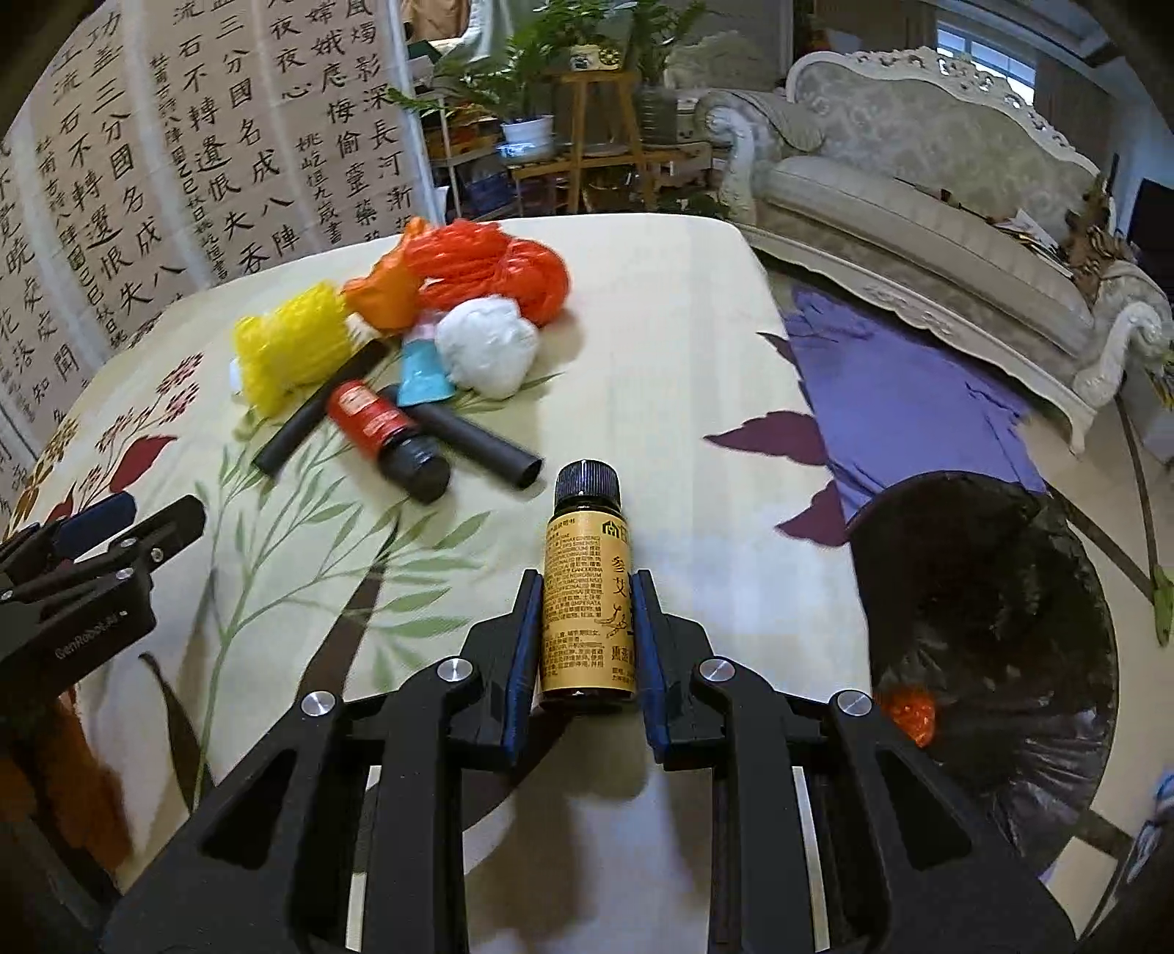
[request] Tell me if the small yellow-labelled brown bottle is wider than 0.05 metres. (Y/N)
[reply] N
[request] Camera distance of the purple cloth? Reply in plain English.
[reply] The camera is separated from the purple cloth by 1.09 metres.
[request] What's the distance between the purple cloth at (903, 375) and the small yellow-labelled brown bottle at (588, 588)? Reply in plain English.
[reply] Taking depth into account, the purple cloth and the small yellow-labelled brown bottle are 1.40 metres apart.
